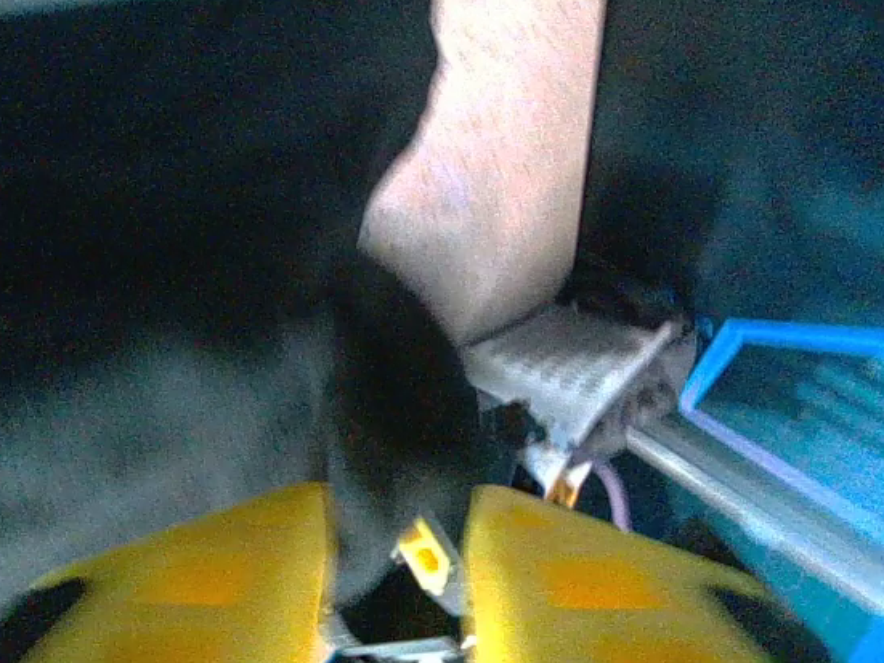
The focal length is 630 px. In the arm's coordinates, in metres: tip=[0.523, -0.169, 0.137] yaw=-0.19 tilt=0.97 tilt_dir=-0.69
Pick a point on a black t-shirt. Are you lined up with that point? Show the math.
Black t-shirt: at (113, 143)
Going straight down, the gripper lands at: (21, 214)
Gap right in the picture ≈ 0.026 m
Gap up in the picture ≈ 0.002 m
Picture right, in the arm's axes = (cos(yaw), sin(yaw)) = (cos(-0.19), sin(-0.19)) = (0.982, -0.189)
Picture up, in the arm's axes = (-sin(yaw), cos(yaw)) = (0.189, 0.982)
Move = gap right * picture right + gap up * picture up = 0.026 * (0.982, -0.189) + 0.002 * (0.189, 0.982) = (0.026, -0.003) m
New position = tip + move = (0.523, -0.169) + (0.026, -0.003) = (0.549, -0.172) m
Length of the move = sqrt(0.026^2 + (-0.003)^2) = 0.026 m
Lined up (within 0.02 m)? 0.026 >= 0.02, so no
